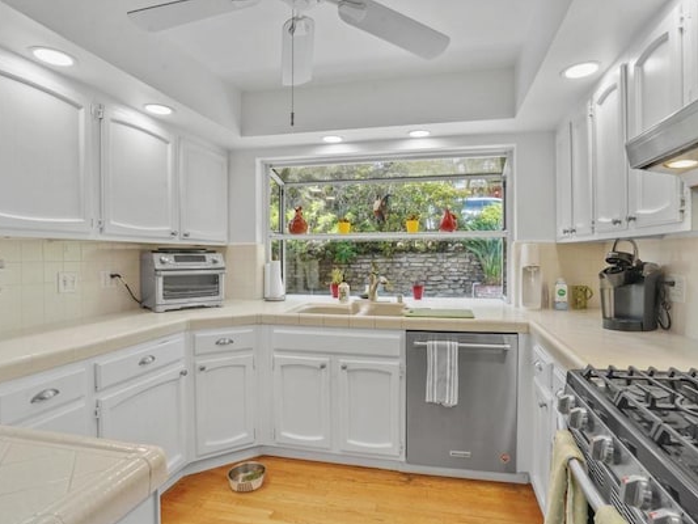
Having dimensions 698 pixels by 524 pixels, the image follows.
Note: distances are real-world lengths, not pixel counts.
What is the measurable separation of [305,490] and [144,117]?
7.38 ft

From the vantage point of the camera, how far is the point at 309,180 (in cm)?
340

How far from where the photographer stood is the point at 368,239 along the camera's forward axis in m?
3.19

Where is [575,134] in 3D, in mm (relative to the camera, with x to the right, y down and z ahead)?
(1250, -702, 2247)

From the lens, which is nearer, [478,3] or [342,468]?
[478,3]

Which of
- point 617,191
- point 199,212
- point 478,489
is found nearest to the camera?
point 617,191

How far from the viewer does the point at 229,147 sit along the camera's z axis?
319cm

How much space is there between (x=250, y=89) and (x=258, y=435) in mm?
2275

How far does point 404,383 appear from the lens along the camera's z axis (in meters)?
2.32

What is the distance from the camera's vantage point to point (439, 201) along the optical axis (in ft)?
10.2

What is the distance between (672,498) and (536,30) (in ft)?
6.58

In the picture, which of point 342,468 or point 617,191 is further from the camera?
point 342,468

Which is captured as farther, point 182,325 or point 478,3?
point 182,325

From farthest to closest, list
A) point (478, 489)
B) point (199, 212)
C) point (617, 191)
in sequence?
point (199, 212)
point (478, 489)
point (617, 191)

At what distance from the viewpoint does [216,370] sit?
7.98 ft

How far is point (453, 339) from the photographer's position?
2247mm

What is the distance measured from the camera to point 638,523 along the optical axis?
0.72m

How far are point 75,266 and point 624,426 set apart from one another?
2.58 metres

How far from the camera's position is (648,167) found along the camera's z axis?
47.2 inches

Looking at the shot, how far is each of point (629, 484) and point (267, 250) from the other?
2.95m

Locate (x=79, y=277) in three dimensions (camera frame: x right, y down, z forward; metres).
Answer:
(-1.48, 0.08, 2.36)

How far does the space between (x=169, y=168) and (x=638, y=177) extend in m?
2.46

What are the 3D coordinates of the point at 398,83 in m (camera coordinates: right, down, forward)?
(0.32, -1.14, 2.67)
